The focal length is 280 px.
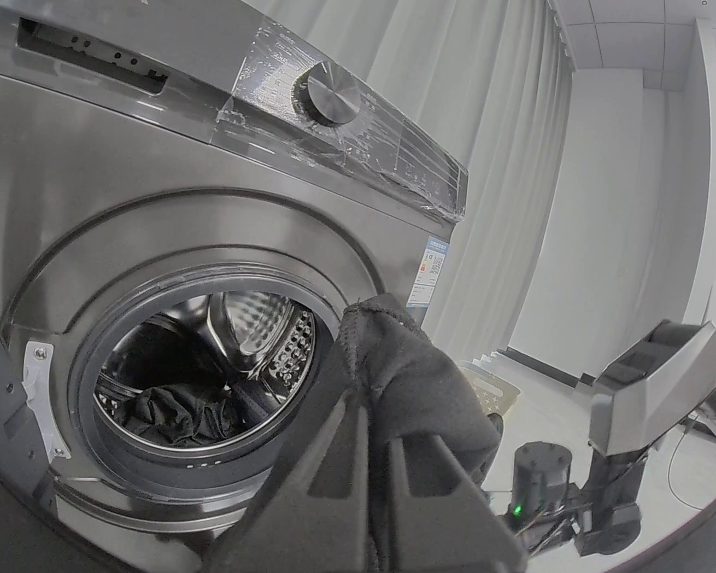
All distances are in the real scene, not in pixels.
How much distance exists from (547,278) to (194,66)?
2.696 m

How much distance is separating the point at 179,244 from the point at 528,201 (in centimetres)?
206.3

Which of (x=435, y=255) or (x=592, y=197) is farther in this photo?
(x=592, y=197)

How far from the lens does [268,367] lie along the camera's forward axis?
0.674 meters

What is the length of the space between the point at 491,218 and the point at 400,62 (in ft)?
3.138

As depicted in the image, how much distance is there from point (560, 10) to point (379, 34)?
7.539 feet

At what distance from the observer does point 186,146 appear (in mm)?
170

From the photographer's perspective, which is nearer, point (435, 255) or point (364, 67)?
point (435, 255)

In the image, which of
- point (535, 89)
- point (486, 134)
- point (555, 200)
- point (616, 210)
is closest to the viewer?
point (486, 134)

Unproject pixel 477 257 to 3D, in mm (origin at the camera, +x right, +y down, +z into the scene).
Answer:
(625, -138, 1405)

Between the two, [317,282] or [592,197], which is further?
[592,197]

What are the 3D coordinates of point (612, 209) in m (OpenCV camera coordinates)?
(2.126, -0.561, 1.789)

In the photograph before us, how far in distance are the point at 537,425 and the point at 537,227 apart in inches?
58.97

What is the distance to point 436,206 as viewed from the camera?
0.367 metres

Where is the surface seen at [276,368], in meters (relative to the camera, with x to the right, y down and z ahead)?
(-0.191, 0.196, 0.657)

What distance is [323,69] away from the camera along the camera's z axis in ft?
0.650

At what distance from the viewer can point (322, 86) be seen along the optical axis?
20.1 cm

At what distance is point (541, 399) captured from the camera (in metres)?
1.655

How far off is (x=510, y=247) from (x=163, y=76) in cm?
192.2

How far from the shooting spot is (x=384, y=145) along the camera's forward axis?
0.279 m

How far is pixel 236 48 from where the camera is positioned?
0.157 metres

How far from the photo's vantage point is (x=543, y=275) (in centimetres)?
220.9

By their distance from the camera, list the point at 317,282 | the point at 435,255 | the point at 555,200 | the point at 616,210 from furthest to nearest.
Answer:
1. the point at 555,200
2. the point at 616,210
3. the point at 435,255
4. the point at 317,282
